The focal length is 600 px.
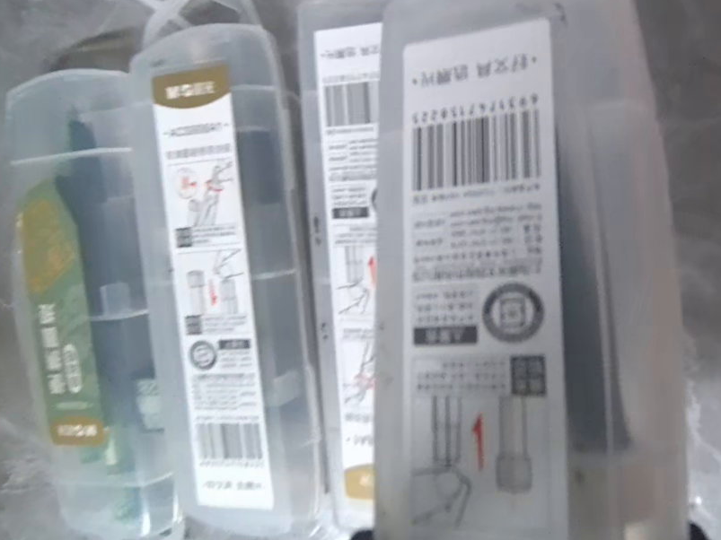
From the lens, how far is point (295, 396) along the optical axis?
178mm

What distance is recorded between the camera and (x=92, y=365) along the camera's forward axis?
0.672ft

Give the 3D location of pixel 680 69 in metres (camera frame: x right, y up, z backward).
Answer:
(0.075, 0.044, -0.127)

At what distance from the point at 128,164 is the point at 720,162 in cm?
16.4

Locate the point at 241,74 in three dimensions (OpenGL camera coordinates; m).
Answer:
(-0.029, 0.049, -0.169)

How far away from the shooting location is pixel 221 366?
0.599ft

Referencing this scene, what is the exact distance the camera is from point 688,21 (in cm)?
12.5

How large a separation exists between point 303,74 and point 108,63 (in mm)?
85

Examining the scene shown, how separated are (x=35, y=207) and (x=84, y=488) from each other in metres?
0.08

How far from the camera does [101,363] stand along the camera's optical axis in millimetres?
204

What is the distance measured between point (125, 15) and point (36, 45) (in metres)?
0.04

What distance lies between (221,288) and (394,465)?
109 millimetres

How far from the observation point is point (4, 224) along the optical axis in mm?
244

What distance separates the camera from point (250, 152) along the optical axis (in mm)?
171

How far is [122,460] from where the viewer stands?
20.6cm

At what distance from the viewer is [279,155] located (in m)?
0.17

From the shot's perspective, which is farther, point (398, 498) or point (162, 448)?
point (162, 448)

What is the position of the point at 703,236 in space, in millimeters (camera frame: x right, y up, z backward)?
(82, 7, -130)

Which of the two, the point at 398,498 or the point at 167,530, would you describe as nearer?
the point at 398,498

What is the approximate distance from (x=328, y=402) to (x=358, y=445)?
0.043 ft
